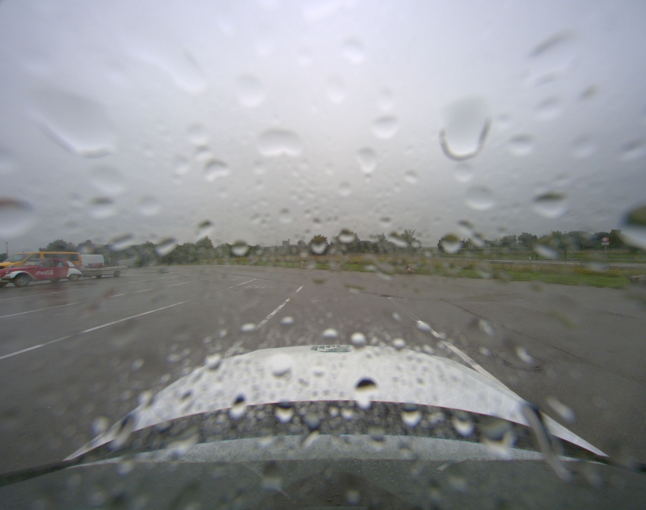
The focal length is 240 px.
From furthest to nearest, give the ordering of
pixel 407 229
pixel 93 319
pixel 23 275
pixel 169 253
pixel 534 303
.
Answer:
pixel 169 253
pixel 407 229
pixel 23 275
pixel 534 303
pixel 93 319

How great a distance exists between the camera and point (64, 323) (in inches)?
224

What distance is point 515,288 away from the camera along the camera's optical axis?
9036mm

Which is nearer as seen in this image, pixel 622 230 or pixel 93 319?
pixel 93 319

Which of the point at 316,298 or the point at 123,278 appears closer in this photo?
the point at 316,298

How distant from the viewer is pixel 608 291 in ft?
25.3

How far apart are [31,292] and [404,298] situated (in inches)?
768

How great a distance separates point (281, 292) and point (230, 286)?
359 centimetres

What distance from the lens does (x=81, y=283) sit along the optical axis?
14576 millimetres

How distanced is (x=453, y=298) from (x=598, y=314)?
3.07 meters

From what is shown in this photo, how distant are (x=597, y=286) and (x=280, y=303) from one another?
11.2m

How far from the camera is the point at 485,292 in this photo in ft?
28.0

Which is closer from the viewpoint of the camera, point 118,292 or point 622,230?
point 118,292

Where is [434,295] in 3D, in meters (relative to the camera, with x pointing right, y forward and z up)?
(3.73, 8.48, -1.46)

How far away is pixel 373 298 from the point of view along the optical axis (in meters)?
8.26

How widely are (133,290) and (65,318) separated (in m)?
5.11

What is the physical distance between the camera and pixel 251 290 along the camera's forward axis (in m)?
11.1

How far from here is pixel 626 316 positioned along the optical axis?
5.18 m

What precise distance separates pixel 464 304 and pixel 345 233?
50.7 meters

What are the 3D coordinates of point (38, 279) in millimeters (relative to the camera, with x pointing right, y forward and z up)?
(-16279, 13609, -1442)

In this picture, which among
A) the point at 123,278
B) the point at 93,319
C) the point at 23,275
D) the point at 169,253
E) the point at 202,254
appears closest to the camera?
the point at 93,319

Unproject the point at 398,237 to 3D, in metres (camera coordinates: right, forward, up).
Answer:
(18.91, 64.46, 4.14)

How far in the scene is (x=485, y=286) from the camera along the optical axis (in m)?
9.86
